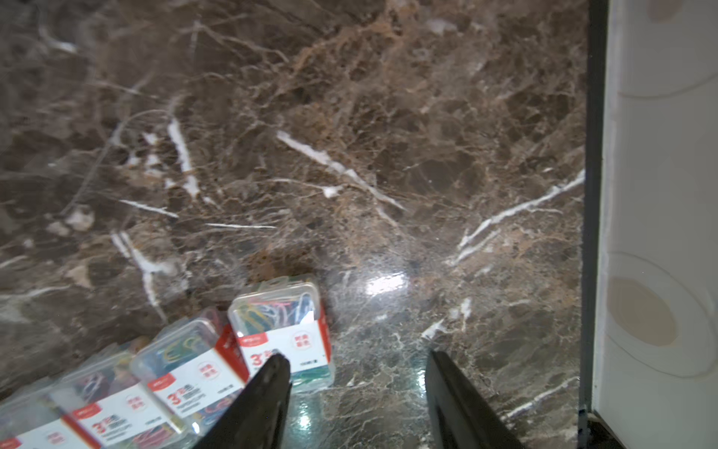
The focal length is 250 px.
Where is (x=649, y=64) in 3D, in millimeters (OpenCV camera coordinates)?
(194, -98, 167)

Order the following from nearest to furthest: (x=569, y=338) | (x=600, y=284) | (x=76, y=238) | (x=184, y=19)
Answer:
(x=184, y=19) < (x=76, y=238) < (x=569, y=338) < (x=600, y=284)

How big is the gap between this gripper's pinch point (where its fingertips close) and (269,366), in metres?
0.033

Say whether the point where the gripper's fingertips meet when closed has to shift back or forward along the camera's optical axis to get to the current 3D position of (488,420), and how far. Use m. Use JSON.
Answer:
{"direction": "back", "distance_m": 0.033}

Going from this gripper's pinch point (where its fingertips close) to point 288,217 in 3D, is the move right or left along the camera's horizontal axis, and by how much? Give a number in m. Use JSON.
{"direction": "left", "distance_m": 0.044}

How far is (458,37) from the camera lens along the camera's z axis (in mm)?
133

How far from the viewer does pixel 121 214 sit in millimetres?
146

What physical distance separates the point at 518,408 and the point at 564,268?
0.431ft

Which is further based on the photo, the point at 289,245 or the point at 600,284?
the point at 600,284

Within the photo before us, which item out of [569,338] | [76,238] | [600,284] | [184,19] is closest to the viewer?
[184,19]

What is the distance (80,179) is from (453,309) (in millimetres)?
244

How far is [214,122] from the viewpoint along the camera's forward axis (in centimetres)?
13.5

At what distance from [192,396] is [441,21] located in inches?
9.87

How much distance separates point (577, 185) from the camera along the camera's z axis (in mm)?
164

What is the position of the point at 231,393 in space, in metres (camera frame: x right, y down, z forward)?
(-0.082, 0.103, 0.162)

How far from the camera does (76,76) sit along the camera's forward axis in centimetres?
12.4

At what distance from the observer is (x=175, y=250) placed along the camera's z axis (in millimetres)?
155

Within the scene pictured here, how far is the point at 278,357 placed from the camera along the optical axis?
0.294ft

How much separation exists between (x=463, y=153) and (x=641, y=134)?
0.147 m

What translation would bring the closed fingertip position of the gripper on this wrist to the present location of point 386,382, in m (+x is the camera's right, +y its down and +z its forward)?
(0.022, 0.069, 0.107)

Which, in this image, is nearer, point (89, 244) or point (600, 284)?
point (89, 244)

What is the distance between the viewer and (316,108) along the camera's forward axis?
0.451 ft

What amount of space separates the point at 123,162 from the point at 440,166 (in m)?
0.180

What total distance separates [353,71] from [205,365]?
0.599 feet

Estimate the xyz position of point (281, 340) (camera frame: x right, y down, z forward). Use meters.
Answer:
(-0.047, 0.066, 0.153)

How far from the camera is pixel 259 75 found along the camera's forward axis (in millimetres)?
131
